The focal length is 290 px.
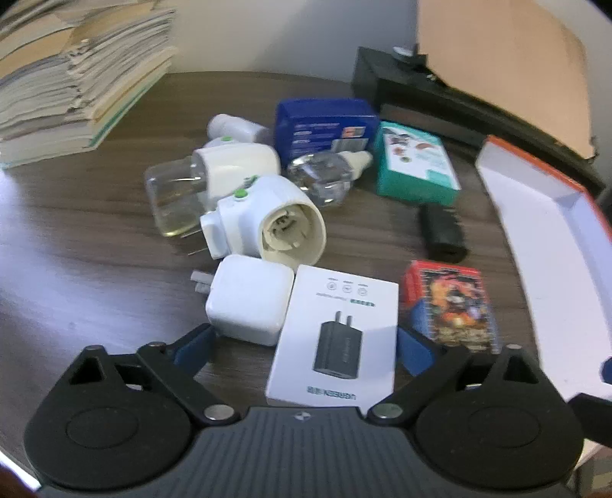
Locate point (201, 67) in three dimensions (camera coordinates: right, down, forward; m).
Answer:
(-0.194, -0.359, 0.417)

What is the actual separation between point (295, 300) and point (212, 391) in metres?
0.067

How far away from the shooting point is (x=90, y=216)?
0.638ft

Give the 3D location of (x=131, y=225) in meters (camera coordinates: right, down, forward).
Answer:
(-0.137, -0.028, 0.194)

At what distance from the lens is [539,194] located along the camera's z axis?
31.1 cm

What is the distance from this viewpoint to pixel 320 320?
0.136 m

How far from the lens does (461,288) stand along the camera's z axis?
171 millimetres

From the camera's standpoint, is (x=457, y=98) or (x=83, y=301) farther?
(x=457, y=98)

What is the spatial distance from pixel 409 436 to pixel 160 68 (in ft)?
1.824

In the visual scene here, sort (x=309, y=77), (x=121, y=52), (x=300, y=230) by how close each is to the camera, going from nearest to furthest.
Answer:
1. (x=300, y=230)
2. (x=121, y=52)
3. (x=309, y=77)

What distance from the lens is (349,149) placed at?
0.250 metres

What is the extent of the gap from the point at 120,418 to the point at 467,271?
0.208 meters

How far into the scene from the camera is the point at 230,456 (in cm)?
4.5

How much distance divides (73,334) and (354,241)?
0.212 meters

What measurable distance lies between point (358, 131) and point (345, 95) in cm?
20.7

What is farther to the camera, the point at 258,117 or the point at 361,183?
the point at 258,117

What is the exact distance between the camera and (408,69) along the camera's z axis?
29.9 cm

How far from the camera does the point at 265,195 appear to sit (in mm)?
161

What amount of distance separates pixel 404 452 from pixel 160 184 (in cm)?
17.7

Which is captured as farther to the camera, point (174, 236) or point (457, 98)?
point (457, 98)

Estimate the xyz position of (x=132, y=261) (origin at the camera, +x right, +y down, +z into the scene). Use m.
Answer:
(-0.122, 0.000, 0.176)

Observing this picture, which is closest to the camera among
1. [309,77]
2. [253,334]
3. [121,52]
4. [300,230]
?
[253,334]

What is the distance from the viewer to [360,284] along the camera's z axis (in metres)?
0.149
